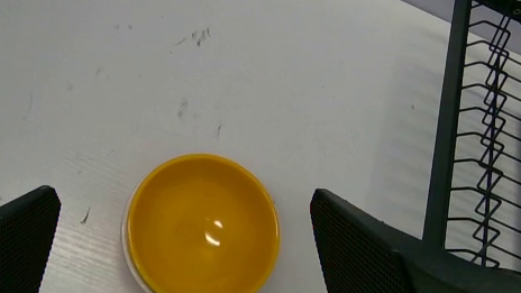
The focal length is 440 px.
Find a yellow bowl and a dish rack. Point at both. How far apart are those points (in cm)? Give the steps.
Yellow bowl: pixel (203, 228), depth ≈ 33.9 cm
Dish rack: pixel (495, 183), depth ≈ 43.6 cm
Gap in the image plane ≈ 29.5 cm
Depth gap = 43.6 − 33.9 = 9.7 cm
Distance = √(gap in the image plane² + depth gap²) = √(29.5² + 9.7²) = 31.1 cm
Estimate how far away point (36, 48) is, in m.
0.41
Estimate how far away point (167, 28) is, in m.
0.45
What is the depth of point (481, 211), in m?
0.44
